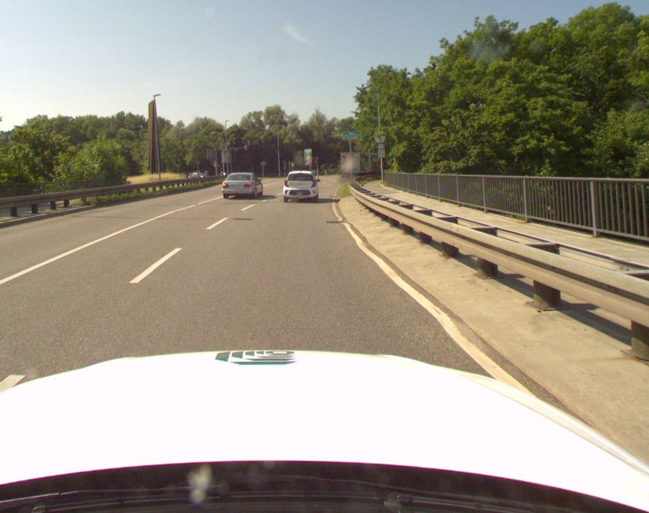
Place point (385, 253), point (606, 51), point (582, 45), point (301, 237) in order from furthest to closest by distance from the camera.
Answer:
1. point (582, 45)
2. point (606, 51)
3. point (301, 237)
4. point (385, 253)

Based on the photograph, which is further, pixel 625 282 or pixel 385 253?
pixel 385 253

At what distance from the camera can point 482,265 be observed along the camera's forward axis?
6513mm

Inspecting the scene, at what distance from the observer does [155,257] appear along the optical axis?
8345mm

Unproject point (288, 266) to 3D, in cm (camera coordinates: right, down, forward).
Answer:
(-60, 14, 765)

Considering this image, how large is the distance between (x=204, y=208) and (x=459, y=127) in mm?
20820

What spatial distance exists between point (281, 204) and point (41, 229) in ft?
35.7

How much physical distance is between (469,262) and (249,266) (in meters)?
3.20

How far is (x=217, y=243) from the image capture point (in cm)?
989

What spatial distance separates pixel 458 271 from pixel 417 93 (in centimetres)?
3557

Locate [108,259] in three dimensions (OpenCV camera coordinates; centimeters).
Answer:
(-373, 9, 796)

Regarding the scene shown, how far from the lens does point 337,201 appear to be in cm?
2316

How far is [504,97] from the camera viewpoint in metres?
33.1

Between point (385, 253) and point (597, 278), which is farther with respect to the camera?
point (385, 253)

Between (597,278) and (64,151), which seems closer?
(597,278)

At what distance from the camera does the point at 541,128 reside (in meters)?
32.6

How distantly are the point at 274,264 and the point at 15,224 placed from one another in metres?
9.87

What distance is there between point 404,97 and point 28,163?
2912cm

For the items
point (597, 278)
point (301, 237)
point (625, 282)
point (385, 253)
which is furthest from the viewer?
point (301, 237)

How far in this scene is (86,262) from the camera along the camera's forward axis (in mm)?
7694

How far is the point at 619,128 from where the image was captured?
119 feet

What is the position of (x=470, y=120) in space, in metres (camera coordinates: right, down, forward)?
(9.83, -9.38, 34.31)

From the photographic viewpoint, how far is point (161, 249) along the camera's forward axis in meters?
9.08
